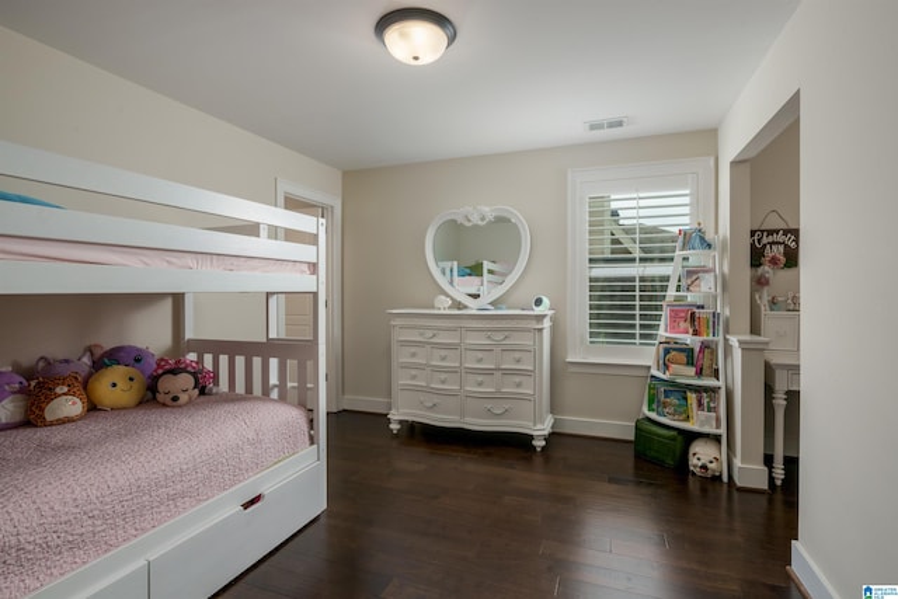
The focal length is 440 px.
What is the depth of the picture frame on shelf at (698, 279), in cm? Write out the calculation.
Edge pixels: (680, 279), (716, 279)
Real size ≈ 23.2 cm
Size in the image = 716 - 680 = 36 px
Depth = focal length * real size / size in the image = 440 * 23.2 / 36 = 283.6 cm
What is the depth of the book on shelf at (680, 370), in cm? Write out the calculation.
Edge pixels: (667, 369), (695, 371)
Real size ≈ 19.2 cm
Size in the image = sqrt((695 - 667)^2 + (371 - 369)^2) = 28 px
Depth = focal length * real size / size in the image = 440 * 19.2 / 28 = 301.7 cm
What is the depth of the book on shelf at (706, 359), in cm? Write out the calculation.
Edge pixels: (706, 341), (706, 377)
Real size ≈ 23.9 cm
Size in the image = 377 - 341 = 36 px
Depth = focal length * real size / size in the image = 440 * 23.9 / 36 = 292.1 cm
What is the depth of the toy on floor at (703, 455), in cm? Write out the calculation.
Edge pixels: (705, 437), (705, 477)
Real size ≈ 25.1 cm
Size in the image = 477 - 437 = 40 px
Depth = focal length * real size / size in the image = 440 * 25.1 / 40 = 276.1 cm
